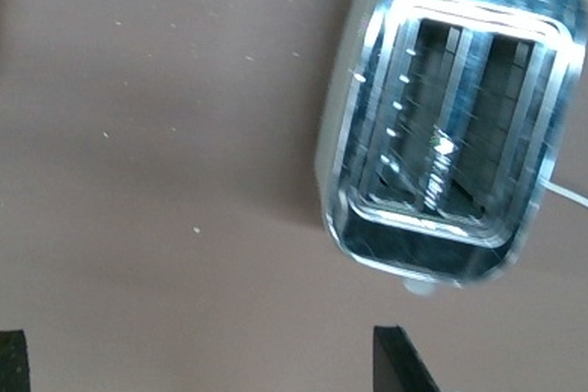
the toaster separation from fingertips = 306 mm
